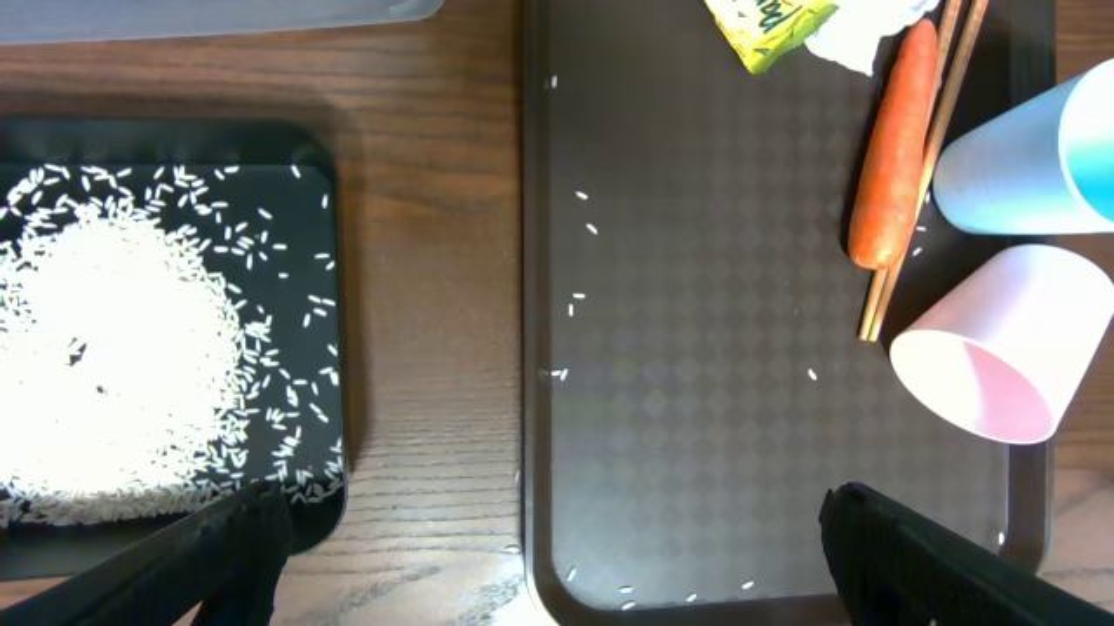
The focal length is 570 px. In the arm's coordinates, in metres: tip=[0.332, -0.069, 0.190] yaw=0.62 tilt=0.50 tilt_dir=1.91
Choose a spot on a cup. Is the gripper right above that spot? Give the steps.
Cup: at (1019, 350)
Where the gripper would land: (500, 387)
Gap right in the image ≈ 0.227 m
Gap up in the image ≈ 0.024 m
Image right, in the arm's axes = (cos(yaw), sin(yaw)) = (cos(0.62), sin(0.62)) = (0.814, 0.581)
Image up, in the arm's axes = (-sin(yaw), cos(yaw)) = (-0.581, 0.814)
Move = gap right × image right + gap up × image up = 0.227 × (0.814, 0.581) + 0.024 × (-0.581, 0.814) = (0.171, 0.151) m
New position = tip + move = (0.332, -0.069) + (0.171, 0.151) = (0.503, 0.082) m
Length of the move = √(0.171² + 0.151²) = 0.228 m
Lined up (within 0.02 m)? 0.228 ≥ 0.02, so no
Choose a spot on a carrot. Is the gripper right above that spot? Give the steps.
Carrot: at (883, 216)
Where the gripper would land: (500, 387)
Gap right in the image ≈ 0.193 m
Gap up in the image ≈ 0.091 m
Image right, in the arm's axes = (cos(yaw), sin(yaw)) = (cos(0.62), sin(0.62)) = (0.814, 0.581)
Image up, in the arm's axes = (-sin(yaw), cos(yaw)) = (-0.581, 0.814)
Move = gap right × image right + gap up × image up = 0.193 × (0.814, 0.581) + 0.091 × (-0.581, 0.814) = (0.104, 0.186) m
New position = tip + move = (0.332, -0.069) + (0.104, 0.186) = (0.436, 0.117) m
Length of the move = √(0.104² + 0.186²) = 0.213 m
Lined up (within 0.02 m)? 0.213 ≥ 0.02, so no
